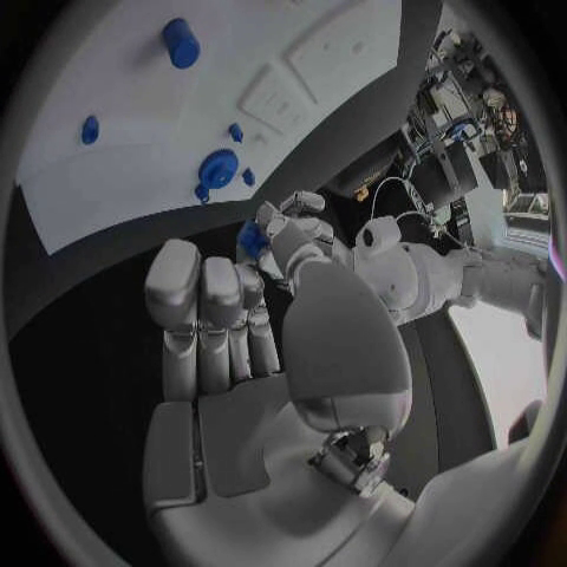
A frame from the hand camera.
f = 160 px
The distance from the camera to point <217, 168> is 0.19 metres.
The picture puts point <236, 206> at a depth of 0.38 metres.
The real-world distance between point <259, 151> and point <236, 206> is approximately 0.17 metres.
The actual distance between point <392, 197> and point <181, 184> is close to 3.07 metres.
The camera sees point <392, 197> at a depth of 2.16 metres.
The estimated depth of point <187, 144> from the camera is 0.14 metres.
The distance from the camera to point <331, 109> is 0.20 metres.
